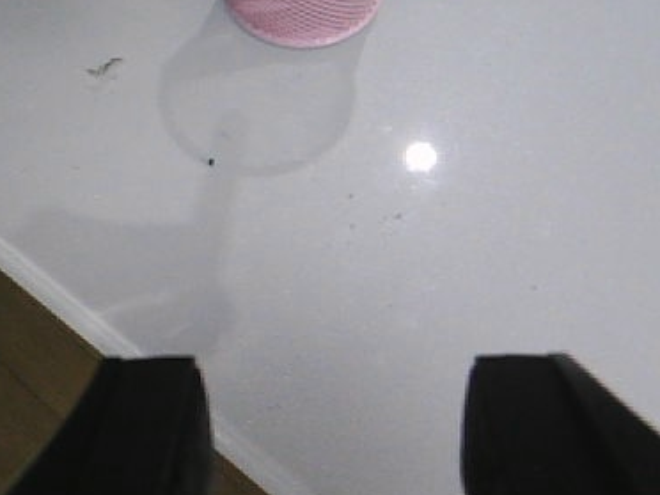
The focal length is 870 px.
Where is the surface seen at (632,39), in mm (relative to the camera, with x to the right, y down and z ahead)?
(152, -104, 436)

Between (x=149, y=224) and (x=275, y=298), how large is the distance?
65 millimetres

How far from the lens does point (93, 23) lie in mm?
426

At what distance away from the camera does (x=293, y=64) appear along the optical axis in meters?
0.420

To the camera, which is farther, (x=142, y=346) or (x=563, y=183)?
(x=563, y=183)

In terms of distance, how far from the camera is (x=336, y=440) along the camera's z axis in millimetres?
341

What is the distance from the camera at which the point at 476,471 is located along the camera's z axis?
109mm

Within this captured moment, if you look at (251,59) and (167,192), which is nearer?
(167,192)

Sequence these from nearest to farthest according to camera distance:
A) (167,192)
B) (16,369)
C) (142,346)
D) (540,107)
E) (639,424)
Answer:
(639,424) → (142,346) → (167,192) → (540,107) → (16,369)

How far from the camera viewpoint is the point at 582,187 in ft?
1.299

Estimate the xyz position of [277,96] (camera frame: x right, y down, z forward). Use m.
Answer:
(-0.025, -0.072, 0.411)

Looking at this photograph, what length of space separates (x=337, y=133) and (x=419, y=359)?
0.113 metres

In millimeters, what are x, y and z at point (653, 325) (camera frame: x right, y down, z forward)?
(134, 32, 368)

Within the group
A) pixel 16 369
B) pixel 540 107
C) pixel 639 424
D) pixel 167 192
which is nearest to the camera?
pixel 639 424

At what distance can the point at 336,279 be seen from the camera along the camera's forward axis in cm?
37.1

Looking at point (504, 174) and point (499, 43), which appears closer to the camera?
point (504, 174)

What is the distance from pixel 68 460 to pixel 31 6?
0.386m

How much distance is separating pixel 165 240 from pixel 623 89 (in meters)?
0.229

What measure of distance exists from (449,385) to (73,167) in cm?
19.0

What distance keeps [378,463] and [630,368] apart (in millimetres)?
110

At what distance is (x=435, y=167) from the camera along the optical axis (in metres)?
0.397

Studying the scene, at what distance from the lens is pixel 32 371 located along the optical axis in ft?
3.641

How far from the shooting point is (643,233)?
0.387m
